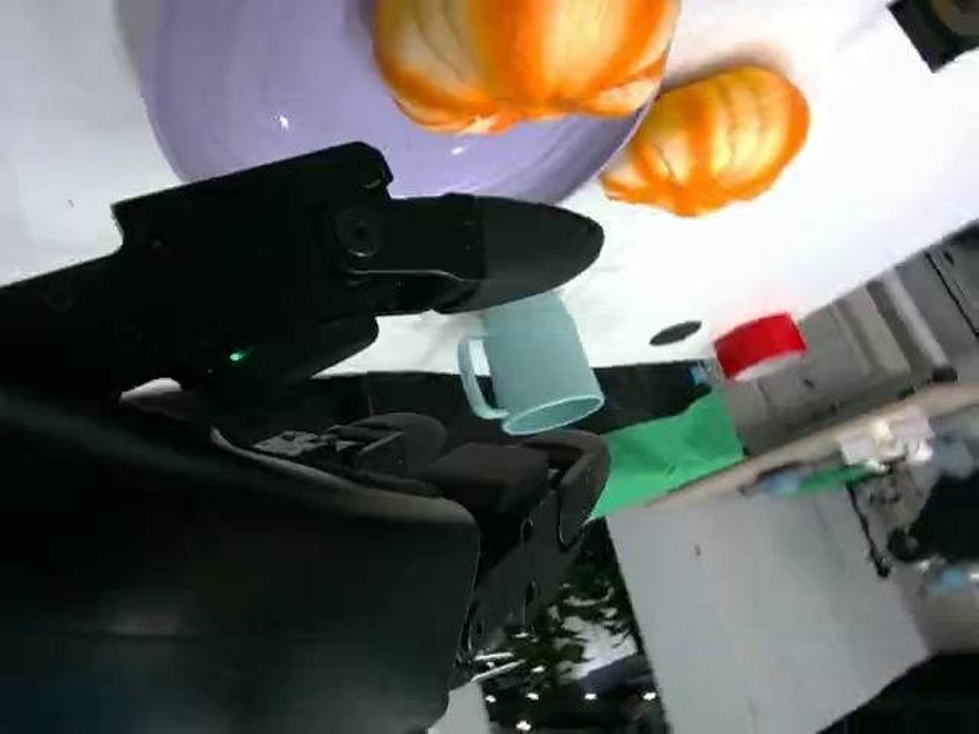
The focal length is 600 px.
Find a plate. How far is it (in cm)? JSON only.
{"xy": [260, 106], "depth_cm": 23.7}
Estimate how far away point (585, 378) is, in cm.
44.1
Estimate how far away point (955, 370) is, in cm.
154.2
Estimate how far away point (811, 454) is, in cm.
183.0
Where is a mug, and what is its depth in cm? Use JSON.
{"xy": [528, 367], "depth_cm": 43.8}
